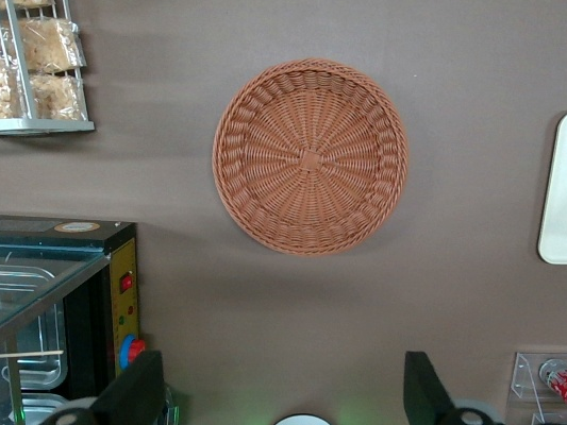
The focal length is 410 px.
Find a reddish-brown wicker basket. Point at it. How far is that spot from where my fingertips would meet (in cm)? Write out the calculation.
Where the fingertips would meet: pixel (287, 358), depth: about 16.3 cm
Reddish-brown wicker basket: pixel (311, 141), depth: about 65.4 cm
Ahead = object depth - fingertip depth = 65.4 - 16.3 = 49.1 cm
Right of the fingertips: about 0.2 cm
Down from the fingertips: about -18.7 cm
Distance = sqrt(ahead^2 + right^2 + down^2) = sqrt(49.1^2 + 0.2^2 + (-18.7)^2) = 52.5 cm
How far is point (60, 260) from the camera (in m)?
0.547
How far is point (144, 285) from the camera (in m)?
0.713
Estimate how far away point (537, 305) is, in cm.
75.3
